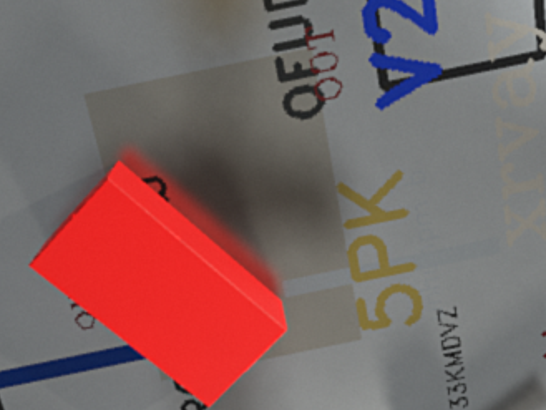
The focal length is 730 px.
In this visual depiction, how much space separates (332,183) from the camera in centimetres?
24.9

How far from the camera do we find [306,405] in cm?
27.0

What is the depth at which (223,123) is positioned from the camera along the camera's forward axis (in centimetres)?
24.1

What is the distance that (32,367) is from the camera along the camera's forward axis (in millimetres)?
259

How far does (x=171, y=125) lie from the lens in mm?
240

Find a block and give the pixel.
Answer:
(161,286)

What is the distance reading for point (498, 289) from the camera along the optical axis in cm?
26.3

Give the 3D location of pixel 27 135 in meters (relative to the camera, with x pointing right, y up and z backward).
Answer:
(-0.079, 0.022, -0.237)

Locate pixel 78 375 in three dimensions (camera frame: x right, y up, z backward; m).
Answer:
(-0.070, -0.061, -0.261)

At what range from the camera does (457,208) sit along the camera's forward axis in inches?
9.99

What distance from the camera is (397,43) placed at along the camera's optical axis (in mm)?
238
